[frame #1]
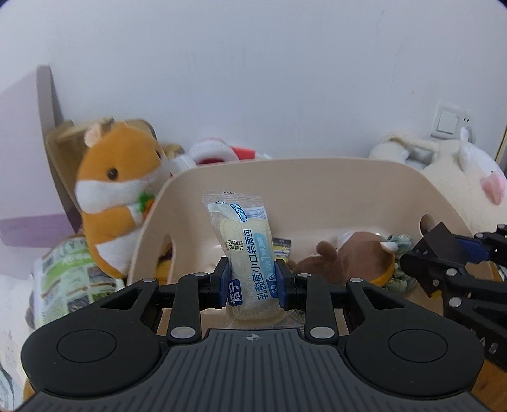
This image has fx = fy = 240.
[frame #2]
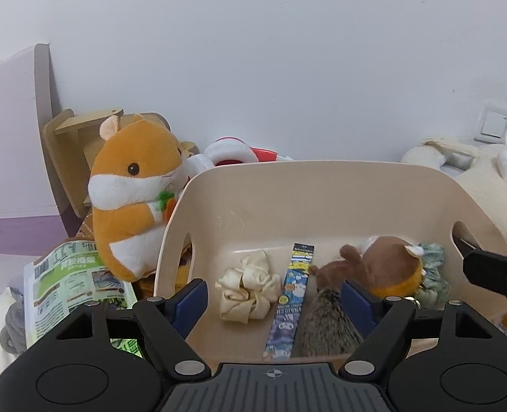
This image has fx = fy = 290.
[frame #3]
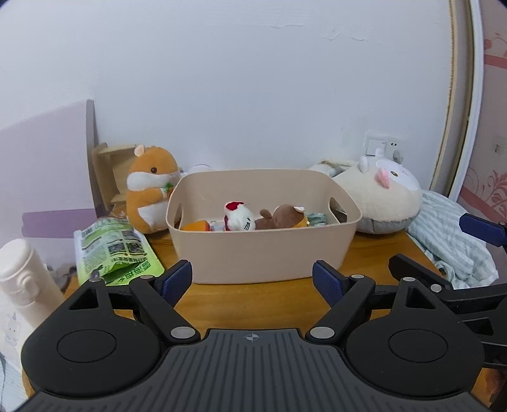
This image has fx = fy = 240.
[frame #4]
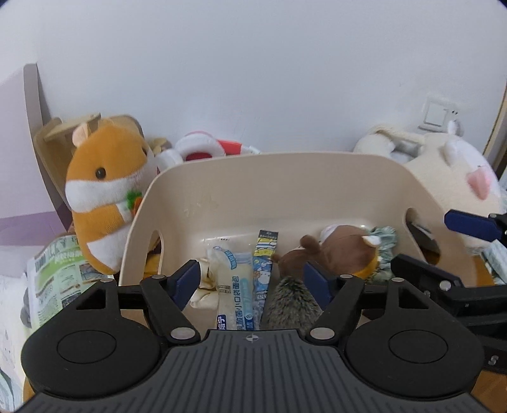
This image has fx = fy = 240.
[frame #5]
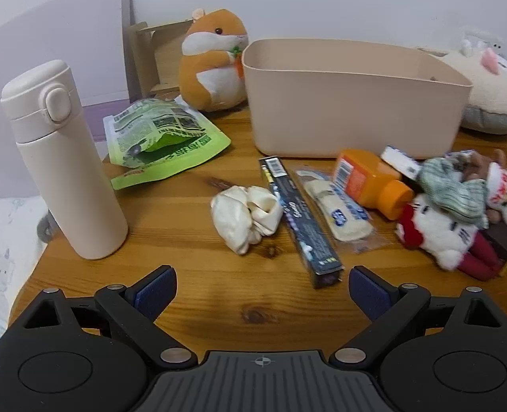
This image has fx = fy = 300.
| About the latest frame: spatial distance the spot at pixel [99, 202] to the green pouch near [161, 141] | 163 millimetres |
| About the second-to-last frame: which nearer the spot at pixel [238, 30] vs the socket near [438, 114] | the spot at pixel [238, 30] |
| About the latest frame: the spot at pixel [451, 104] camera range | 281 millimetres |
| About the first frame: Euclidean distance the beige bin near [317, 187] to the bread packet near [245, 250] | 158 millimetres |
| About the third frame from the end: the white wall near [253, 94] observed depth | 563 millimetres |
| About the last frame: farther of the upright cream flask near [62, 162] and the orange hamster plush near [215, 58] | the orange hamster plush |
